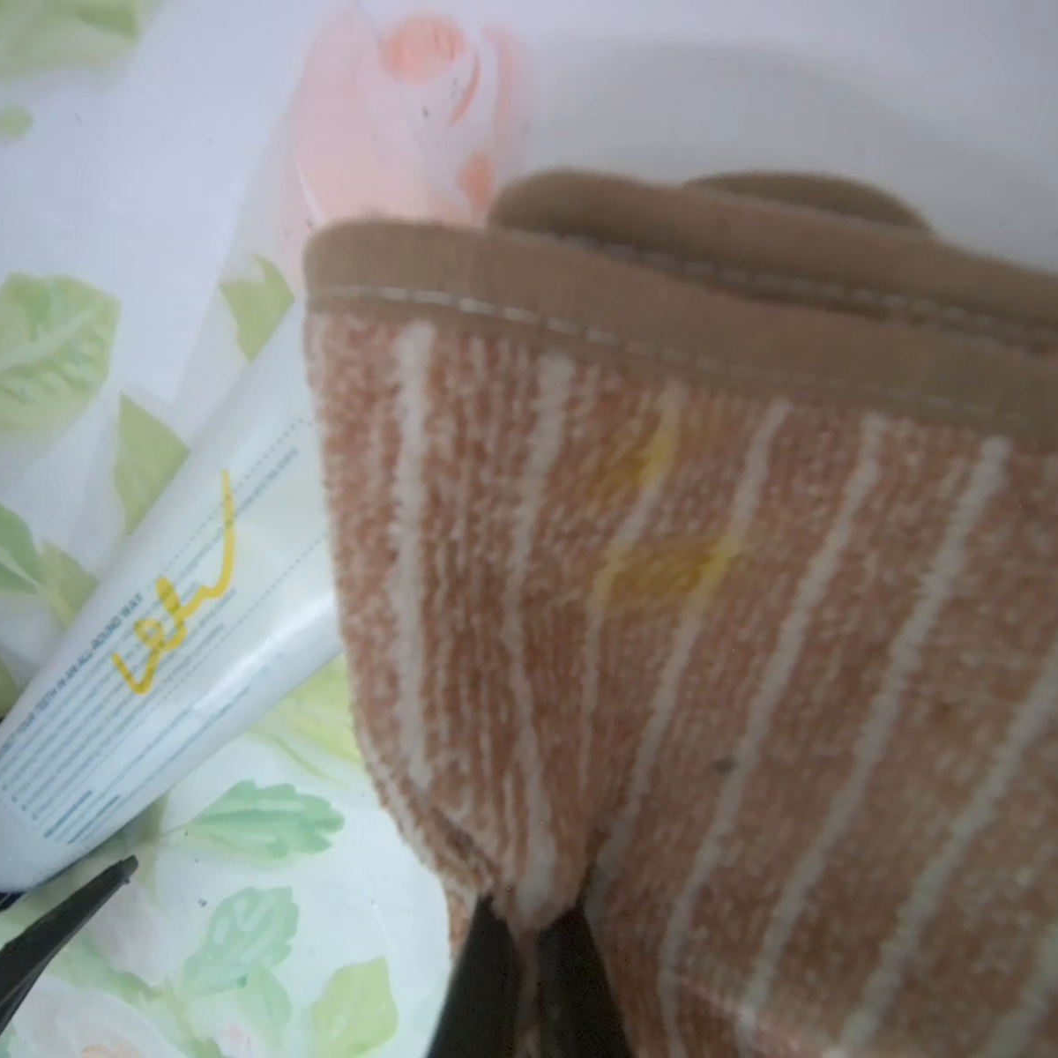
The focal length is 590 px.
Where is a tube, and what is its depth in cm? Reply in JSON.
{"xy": [202, 629], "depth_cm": 12.2}
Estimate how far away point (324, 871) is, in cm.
15.5
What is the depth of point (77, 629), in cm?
12.9
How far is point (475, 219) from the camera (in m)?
0.10
